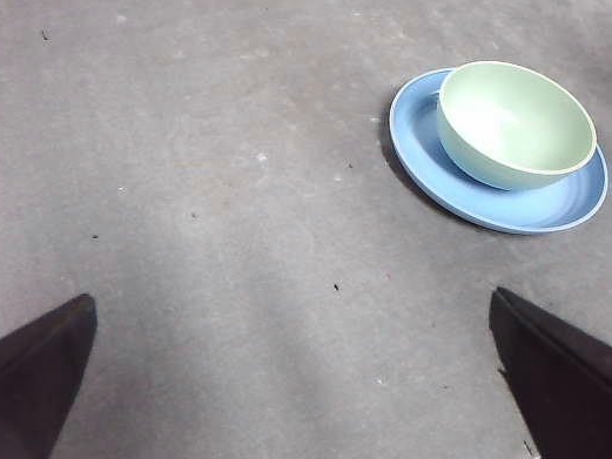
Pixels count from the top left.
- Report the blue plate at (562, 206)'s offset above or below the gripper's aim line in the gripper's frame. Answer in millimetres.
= 116 down
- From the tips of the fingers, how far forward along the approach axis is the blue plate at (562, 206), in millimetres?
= 325
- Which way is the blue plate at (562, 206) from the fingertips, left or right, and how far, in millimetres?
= 232 right
